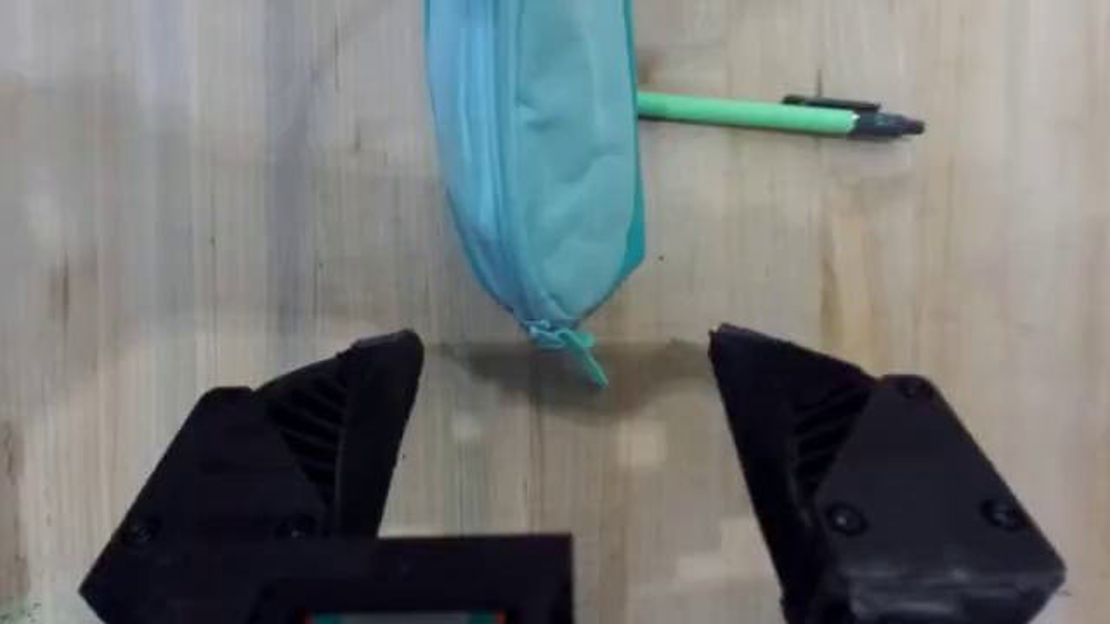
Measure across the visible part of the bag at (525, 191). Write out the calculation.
Physical size ≈ 7.2 cm
Edge pixels: (448, 196), (640, 185)
Apparent size = √((640 − 448)² + (196 − 185)²) = 192 px
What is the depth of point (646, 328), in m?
0.291
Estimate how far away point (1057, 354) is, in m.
0.306
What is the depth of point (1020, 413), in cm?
30.5
